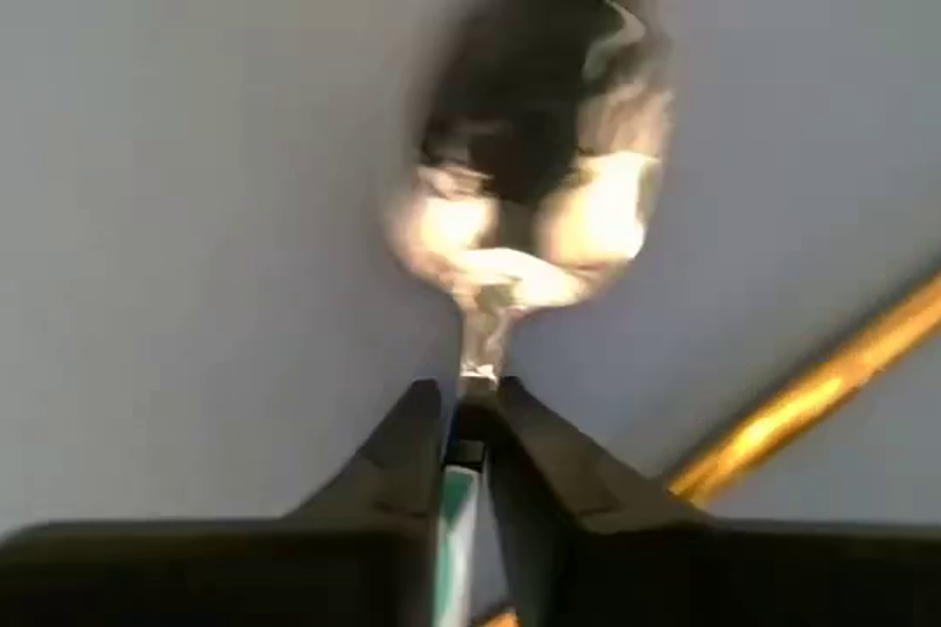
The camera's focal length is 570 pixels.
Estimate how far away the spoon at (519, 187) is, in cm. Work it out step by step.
True span ~ 4.2 cm
Edges: (418, 149), (643, 235)
Apparent span = sqrt((643 - 418)**2 + (235 - 149)**2) = 241 px
Distance from the camera = focal length * true span / apparent span = 570 * 4.2 / 241 = 9.9 cm
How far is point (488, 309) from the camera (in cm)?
10.1
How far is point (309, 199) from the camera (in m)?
0.111
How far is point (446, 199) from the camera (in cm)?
9.9
